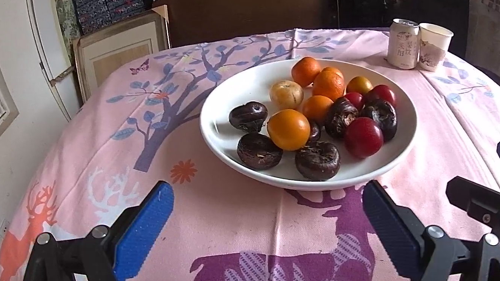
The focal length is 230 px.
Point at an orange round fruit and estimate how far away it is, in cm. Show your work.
Location: (288, 126)
Opposite edges: (278, 112), (301, 147)
Apparent span = √((301 - 278)² + (147 - 112)²) = 42 px
True span ≈ 3.7 cm
Distance = focal length · true span / apparent span = 230 · 3.7 / 42 = 20.3 cm
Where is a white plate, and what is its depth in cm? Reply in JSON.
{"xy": [248, 86], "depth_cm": 33.9}
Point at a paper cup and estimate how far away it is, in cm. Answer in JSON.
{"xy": [435, 38], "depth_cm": 32.8}
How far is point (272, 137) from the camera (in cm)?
20.6
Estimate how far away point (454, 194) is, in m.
0.10
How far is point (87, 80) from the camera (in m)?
1.05
